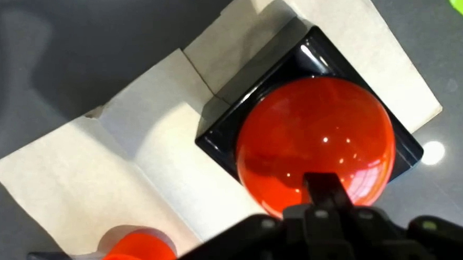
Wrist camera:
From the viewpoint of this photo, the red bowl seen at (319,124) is 0.183 m away.
